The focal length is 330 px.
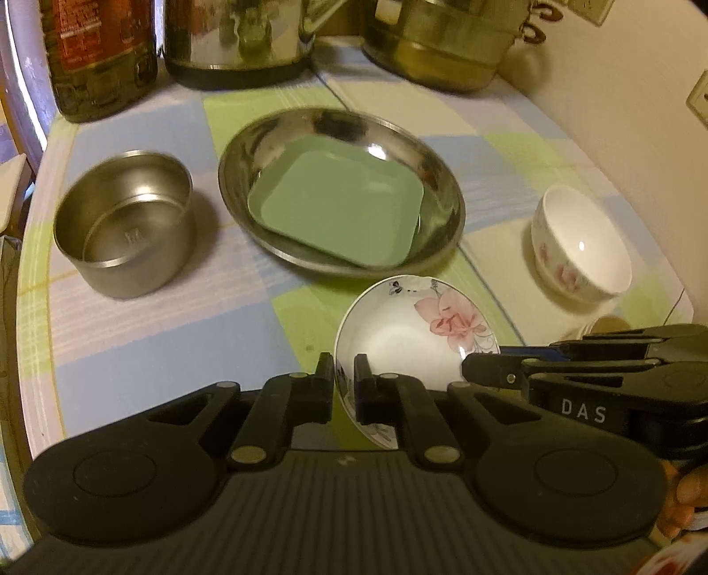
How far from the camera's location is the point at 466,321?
0.20 metres

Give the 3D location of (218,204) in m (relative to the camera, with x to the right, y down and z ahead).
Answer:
(-0.110, -0.066, 0.265)

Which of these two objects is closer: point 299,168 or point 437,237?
point 437,237

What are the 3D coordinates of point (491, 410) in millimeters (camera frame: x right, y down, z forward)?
(41, 36, 82)

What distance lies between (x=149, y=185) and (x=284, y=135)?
136mm

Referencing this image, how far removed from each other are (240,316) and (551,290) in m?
0.29

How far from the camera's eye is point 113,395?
0.551 ft

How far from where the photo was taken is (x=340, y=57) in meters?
0.47

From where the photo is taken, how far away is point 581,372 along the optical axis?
11.4cm

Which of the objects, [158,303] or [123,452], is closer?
[123,452]

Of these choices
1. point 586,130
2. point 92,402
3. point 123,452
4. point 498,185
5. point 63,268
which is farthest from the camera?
point 586,130

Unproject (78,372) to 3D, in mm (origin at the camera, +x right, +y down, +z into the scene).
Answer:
(-187, 63, 167)

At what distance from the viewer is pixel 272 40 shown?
335 millimetres

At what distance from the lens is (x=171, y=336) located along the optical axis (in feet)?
0.66

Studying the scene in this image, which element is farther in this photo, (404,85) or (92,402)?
(404,85)

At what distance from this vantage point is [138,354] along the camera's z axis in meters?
0.19

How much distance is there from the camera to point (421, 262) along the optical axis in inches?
9.34

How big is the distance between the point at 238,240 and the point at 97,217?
0.13 meters

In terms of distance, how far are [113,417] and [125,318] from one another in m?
0.07

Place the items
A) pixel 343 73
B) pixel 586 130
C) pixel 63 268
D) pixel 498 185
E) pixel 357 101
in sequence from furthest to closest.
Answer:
1. pixel 586 130
2. pixel 343 73
3. pixel 357 101
4. pixel 498 185
5. pixel 63 268

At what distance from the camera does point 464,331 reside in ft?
0.65

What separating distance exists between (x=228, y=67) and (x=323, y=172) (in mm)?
214
